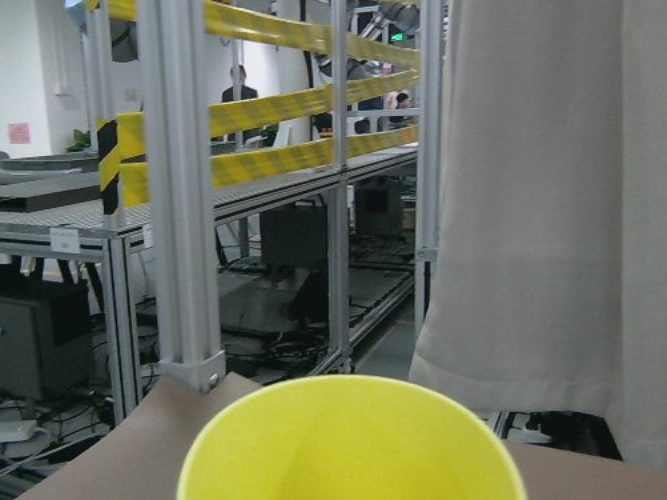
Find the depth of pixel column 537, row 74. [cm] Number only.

75.8

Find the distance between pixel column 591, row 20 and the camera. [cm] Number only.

71.5

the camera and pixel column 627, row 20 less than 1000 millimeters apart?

Yes.

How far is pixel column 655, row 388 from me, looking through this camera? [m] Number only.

0.736

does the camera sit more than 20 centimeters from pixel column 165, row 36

Yes.

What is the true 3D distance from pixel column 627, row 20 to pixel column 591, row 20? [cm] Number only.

4.4

